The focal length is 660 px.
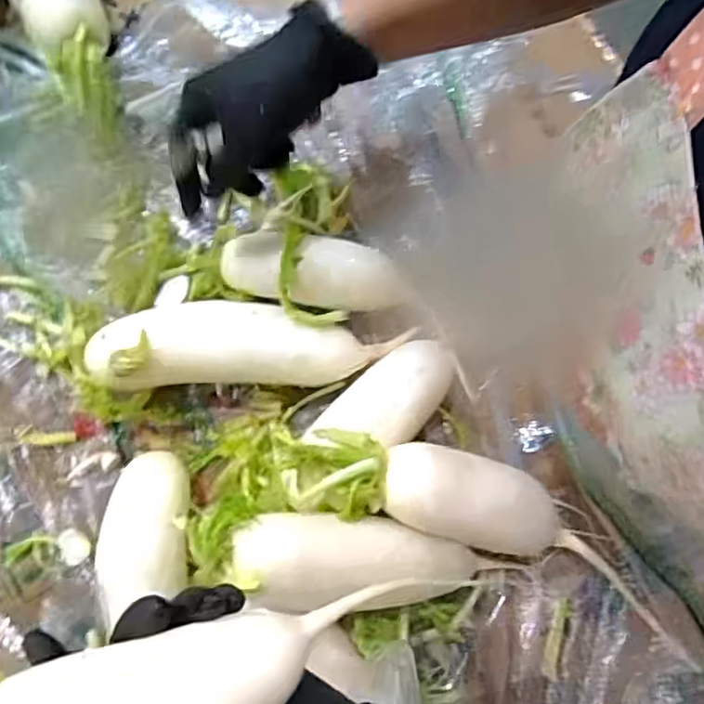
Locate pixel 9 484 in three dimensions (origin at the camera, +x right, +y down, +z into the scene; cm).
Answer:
(-26.8, 10.3, 51.4)

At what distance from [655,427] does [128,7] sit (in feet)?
1.720

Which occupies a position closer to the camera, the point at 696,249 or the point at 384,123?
the point at 696,249

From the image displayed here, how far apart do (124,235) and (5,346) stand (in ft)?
0.423

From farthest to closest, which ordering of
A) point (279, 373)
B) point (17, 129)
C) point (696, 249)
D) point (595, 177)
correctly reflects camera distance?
point (17, 129), point (279, 373), point (595, 177), point (696, 249)

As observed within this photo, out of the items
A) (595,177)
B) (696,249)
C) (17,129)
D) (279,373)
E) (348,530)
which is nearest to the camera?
(696,249)

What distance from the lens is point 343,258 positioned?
47.0 centimetres

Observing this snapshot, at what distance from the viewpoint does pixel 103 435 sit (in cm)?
51.7

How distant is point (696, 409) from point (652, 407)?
0.072 ft

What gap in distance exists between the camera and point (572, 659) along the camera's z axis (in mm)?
483

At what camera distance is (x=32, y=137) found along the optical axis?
0.528 m

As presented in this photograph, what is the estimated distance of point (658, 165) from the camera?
24.5 centimetres

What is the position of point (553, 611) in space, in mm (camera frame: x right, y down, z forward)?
(149, 193, 488)

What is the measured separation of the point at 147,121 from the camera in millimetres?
517

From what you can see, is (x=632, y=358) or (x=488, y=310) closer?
(x=632, y=358)

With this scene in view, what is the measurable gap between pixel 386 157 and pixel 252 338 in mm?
176

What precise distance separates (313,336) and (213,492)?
149 millimetres

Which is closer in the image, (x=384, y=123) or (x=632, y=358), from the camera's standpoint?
(x=632, y=358)

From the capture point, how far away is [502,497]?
0.437 m

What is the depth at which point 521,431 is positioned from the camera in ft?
1.601

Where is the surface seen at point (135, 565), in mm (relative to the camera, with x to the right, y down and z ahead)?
(-143, 140, 433)

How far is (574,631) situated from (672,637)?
6.7 cm

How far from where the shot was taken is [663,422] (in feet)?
0.858
